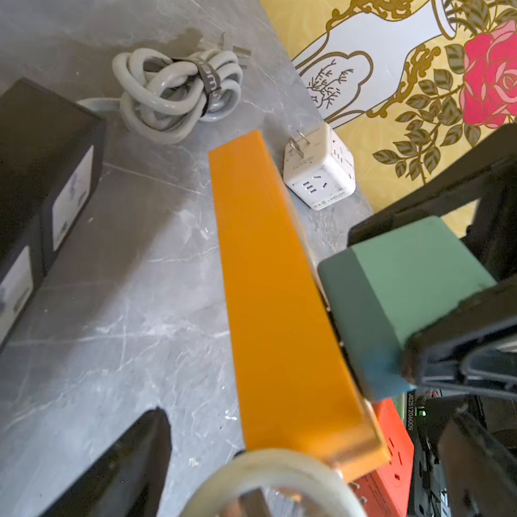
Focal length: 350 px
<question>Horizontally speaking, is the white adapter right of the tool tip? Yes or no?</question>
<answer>Yes.</answer>
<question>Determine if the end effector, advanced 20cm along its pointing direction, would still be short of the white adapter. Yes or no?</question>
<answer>Yes.</answer>
